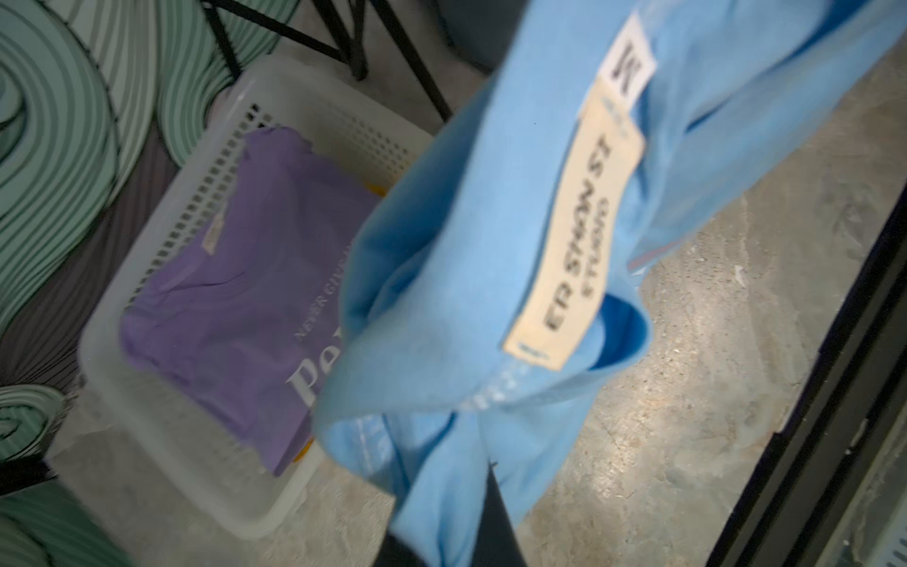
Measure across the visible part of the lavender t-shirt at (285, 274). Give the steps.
Actual size: about 26.2 cm
Edge pixels: (198, 402), (352, 178)
Size in pixels = sqrt((352 - 198)^2 + (402 - 178)^2) = 272 px
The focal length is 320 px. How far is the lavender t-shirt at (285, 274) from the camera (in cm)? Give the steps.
Depth = focal length * actual size / size in pixels = 320 * 26.2 / 272 = 30.8 cm
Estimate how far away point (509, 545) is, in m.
0.06
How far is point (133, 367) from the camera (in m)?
0.32
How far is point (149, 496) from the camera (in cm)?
39.3
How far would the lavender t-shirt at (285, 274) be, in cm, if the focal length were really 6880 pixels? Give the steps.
Depth = focal length * actual size / size in pixels = 6880 * 26.2 / 272 = 662.7 cm
